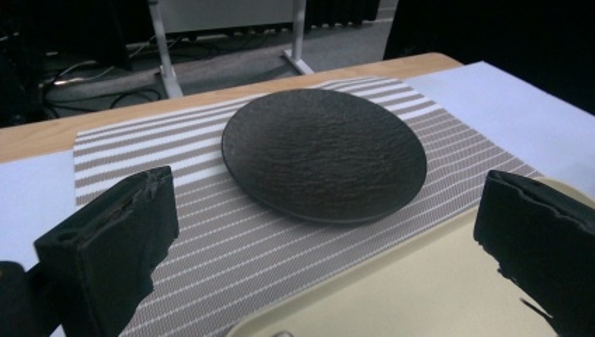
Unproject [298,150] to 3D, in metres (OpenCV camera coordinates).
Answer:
(0.000, -0.019, 0.323)

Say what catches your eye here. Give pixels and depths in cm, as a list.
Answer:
- plate (323, 150): 32.7 cm

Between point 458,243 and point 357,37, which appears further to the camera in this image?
point 357,37

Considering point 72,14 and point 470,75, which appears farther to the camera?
point 72,14

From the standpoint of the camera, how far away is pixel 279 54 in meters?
1.966

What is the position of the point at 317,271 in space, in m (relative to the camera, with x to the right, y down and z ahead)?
(0.015, 0.079, 0.235)

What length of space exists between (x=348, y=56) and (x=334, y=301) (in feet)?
6.641

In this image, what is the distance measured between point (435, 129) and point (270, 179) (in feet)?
0.776

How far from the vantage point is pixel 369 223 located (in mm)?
272

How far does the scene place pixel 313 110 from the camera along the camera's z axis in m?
0.373

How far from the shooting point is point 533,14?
948 millimetres

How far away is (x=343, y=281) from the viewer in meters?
0.221

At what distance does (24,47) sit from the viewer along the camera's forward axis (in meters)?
1.286

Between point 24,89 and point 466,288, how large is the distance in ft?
5.209

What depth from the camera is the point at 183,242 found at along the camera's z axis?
0.244 m

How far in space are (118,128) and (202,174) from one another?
0.138 m

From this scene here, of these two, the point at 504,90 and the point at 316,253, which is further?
the point at 504,90

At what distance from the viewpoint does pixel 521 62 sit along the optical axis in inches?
40.02
